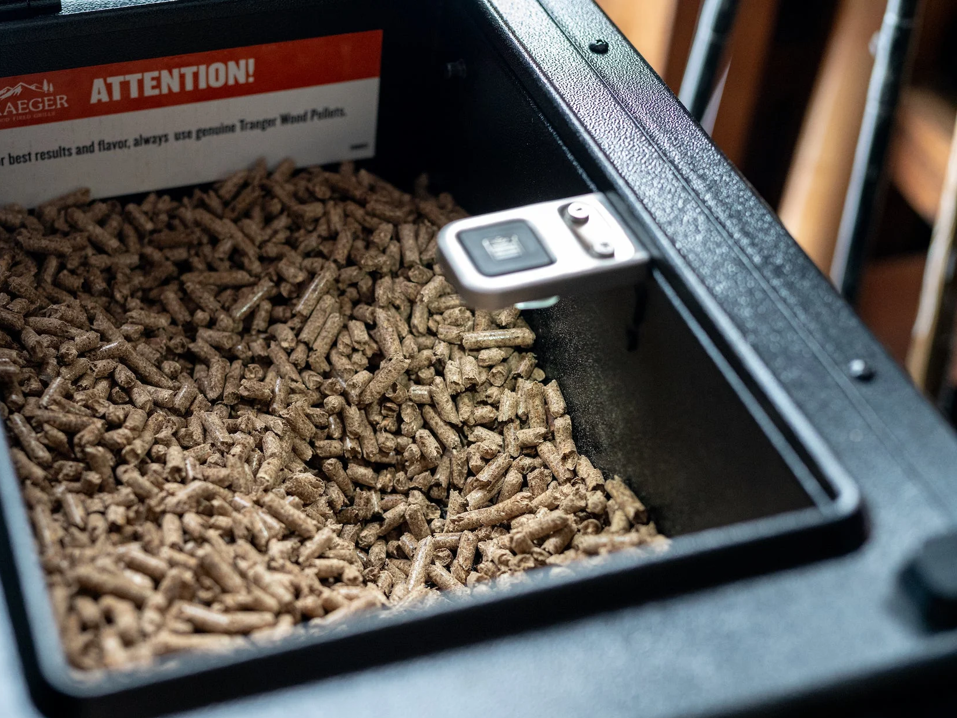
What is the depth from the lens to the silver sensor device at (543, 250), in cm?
58.6
